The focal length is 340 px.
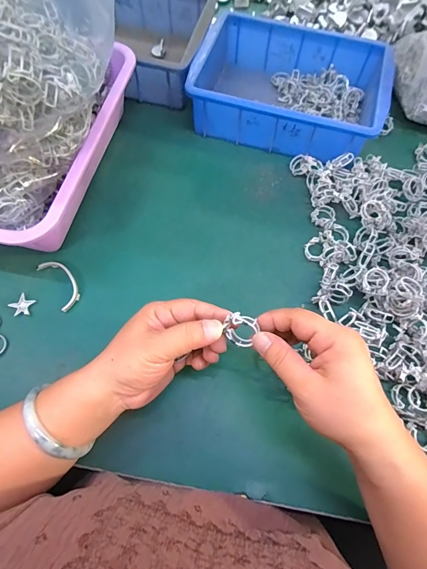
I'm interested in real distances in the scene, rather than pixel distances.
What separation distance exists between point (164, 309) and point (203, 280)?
4.31 inches

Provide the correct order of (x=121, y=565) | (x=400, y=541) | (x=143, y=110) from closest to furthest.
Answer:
(x=121, y=565) → (x=400, y=541) → (x=143, y=110)

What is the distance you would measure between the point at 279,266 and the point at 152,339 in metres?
0.193

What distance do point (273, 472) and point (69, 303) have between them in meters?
0.261

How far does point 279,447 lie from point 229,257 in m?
0.206

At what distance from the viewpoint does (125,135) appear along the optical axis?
0.468m

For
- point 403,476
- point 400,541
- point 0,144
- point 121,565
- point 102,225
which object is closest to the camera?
point 121,565

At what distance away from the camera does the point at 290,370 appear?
0.236 metres

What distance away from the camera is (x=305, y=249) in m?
0.394

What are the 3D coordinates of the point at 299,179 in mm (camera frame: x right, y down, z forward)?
(112, -138, 438)

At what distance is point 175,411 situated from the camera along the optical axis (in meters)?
0.322

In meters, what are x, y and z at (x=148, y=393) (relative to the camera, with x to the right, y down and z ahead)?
(-0.053, 0.090, 0.277)

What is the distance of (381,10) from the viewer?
0.508m

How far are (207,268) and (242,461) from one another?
20.0 cm

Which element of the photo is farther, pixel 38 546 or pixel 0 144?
pixel 0 144

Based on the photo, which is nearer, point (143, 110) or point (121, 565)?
point (121, 565)

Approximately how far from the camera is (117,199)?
42.1 centimetres

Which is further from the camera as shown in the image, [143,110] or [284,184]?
[143,110]

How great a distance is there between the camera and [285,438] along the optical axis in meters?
0.317

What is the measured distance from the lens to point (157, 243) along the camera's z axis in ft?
1.306

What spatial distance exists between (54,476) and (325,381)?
227 mm

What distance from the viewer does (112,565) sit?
0.180m

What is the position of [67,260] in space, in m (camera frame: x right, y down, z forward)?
(-0.166, -0.028, 0.384)
